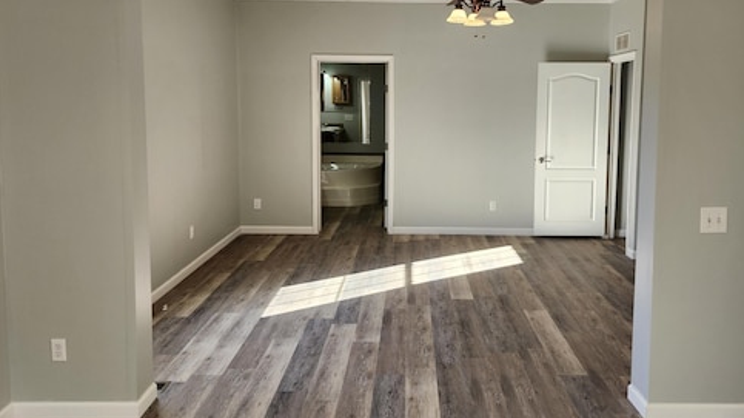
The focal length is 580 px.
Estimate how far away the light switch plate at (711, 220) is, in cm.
278.5
